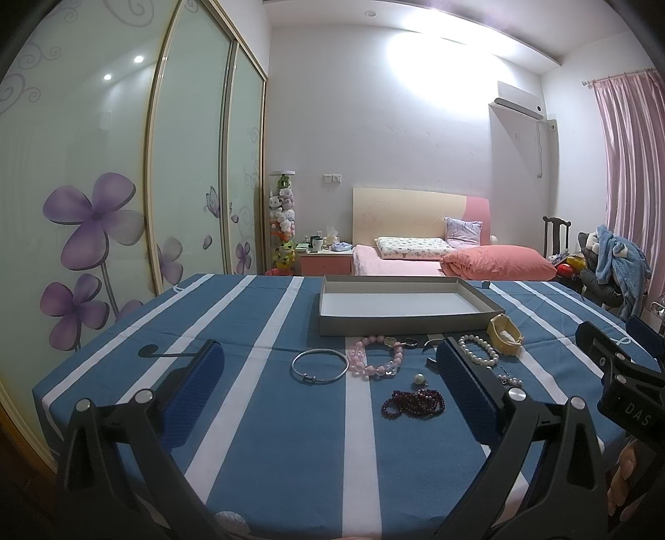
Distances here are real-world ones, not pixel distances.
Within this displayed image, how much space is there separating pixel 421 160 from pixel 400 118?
1.593 feet

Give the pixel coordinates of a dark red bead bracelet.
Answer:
(414, 403)

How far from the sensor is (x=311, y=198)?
2399mm

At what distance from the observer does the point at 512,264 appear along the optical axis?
1237mm

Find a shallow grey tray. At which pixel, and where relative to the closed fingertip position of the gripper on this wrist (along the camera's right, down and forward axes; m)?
(407, 323), offset (0.115, 0.045, 0.242)

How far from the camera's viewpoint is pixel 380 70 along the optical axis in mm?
2016

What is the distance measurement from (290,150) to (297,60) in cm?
109.4

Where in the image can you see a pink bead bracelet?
(376, 361)

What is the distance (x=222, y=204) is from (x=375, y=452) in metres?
1.697

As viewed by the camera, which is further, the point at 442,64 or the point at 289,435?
the point at 442,64

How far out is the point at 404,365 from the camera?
0.309 metres

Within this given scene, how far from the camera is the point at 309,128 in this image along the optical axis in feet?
7.276

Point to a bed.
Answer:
(437,257)

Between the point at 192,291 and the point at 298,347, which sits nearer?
the point at 298,347

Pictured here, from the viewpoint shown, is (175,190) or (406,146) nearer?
(175,190)

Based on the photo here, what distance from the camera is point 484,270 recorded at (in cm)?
125.0

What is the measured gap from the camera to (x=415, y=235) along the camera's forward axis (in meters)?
2.381

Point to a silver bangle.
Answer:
(319,366)

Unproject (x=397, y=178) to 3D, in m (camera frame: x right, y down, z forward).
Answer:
(0.632, -0.904, 2.328)

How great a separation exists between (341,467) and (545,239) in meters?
2.963

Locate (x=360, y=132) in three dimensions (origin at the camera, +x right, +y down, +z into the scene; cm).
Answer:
(27.9, -134.9, 221.9)

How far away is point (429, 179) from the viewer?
2315mm
